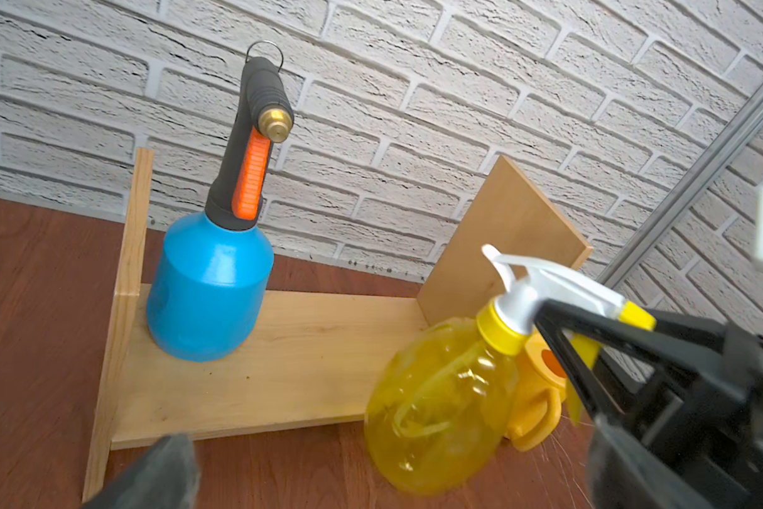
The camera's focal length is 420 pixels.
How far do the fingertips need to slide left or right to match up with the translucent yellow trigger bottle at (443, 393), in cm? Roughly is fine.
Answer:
right: 3 cm
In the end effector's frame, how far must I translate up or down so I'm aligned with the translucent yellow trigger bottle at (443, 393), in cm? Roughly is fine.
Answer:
down: 11 cm
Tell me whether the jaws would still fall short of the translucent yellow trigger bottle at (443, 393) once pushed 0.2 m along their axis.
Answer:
nope
